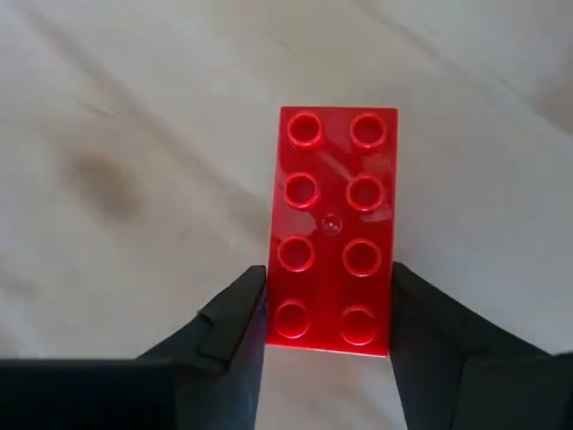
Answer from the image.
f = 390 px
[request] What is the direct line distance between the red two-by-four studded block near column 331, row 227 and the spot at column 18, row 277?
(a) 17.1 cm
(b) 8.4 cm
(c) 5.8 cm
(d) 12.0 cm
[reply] d
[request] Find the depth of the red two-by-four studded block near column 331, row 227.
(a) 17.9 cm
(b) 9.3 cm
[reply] b
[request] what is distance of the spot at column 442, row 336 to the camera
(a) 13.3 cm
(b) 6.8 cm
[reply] b
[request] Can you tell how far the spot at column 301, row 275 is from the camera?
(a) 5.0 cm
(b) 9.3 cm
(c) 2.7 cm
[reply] b
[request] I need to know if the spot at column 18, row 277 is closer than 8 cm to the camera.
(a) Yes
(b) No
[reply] b
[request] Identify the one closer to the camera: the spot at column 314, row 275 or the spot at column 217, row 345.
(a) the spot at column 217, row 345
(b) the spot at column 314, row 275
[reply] a
